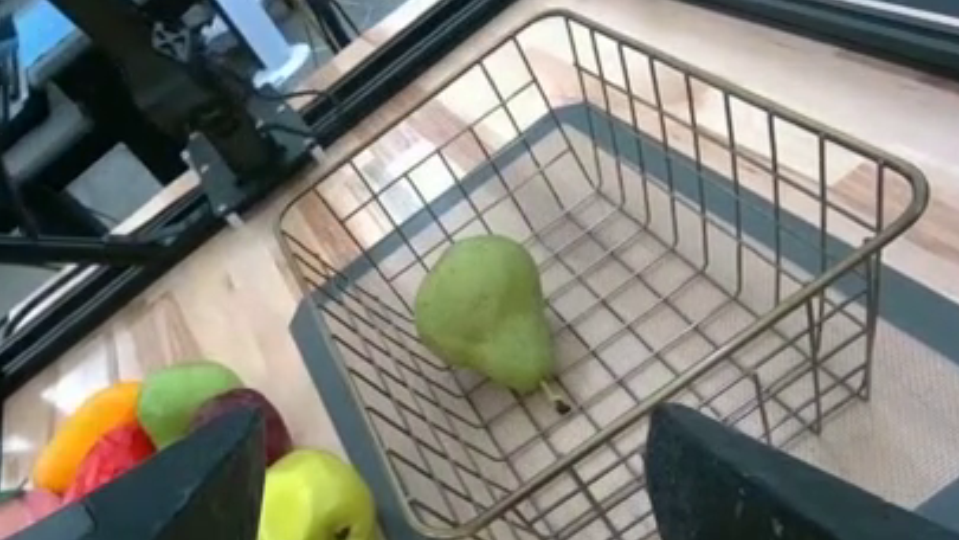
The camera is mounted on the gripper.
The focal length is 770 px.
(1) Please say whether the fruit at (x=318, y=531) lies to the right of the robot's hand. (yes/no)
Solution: No.
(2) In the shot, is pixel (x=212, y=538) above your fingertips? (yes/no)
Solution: No.
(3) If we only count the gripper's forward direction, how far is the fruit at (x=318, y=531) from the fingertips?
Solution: 24.1 centimetres from the fingertips.
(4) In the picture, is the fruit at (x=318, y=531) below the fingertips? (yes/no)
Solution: Yes.
